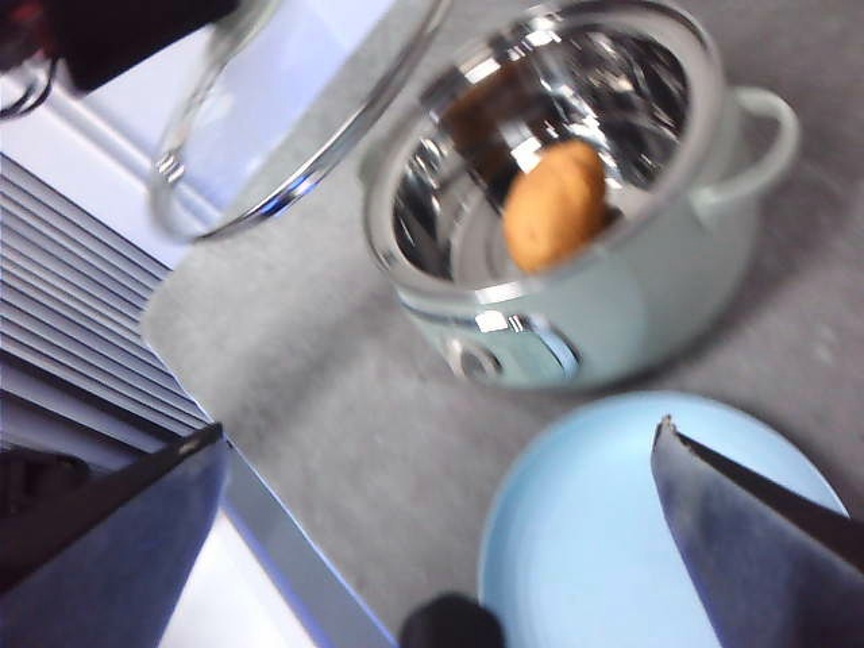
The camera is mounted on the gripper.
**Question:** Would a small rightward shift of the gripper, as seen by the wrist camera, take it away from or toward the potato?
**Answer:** Toward

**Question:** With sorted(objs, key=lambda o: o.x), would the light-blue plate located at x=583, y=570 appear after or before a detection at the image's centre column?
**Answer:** After

